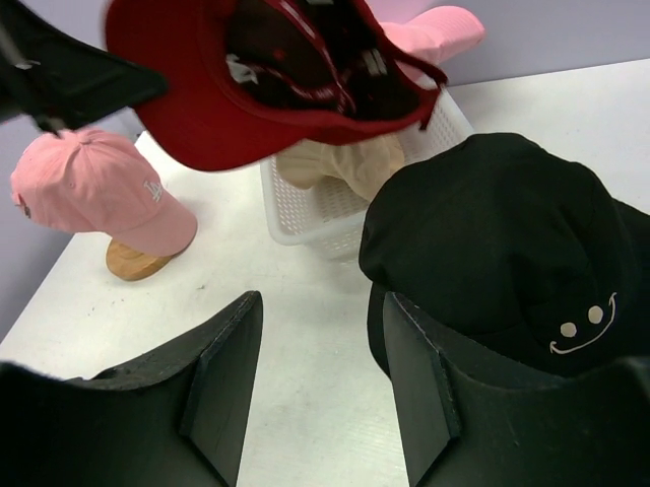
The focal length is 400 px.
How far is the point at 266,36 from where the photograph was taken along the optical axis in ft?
1.11

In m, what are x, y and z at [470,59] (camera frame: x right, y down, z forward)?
(0.235, -0.291, 0.630)

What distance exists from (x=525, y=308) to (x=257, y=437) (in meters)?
0.35

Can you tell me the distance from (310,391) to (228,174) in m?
0.45

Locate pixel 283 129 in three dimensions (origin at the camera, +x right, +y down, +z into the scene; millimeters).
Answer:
(-35, -100, 353)

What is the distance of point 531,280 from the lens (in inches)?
8.41

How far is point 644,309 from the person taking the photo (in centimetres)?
24.0

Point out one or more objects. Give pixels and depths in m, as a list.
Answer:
- wooden stand (133, 261): 0.675 m

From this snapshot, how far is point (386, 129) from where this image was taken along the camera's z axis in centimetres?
38.3

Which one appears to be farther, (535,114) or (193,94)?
(535,114)

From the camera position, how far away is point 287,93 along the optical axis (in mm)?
365

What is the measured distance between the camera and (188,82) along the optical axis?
0.34 meters

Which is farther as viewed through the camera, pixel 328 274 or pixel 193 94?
pixel 328 274

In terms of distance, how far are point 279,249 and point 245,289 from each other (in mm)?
79

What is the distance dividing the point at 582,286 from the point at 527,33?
0.51 meters

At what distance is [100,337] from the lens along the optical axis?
2.078ft

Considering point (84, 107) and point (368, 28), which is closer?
point (84, 107)

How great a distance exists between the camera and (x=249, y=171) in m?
0.74
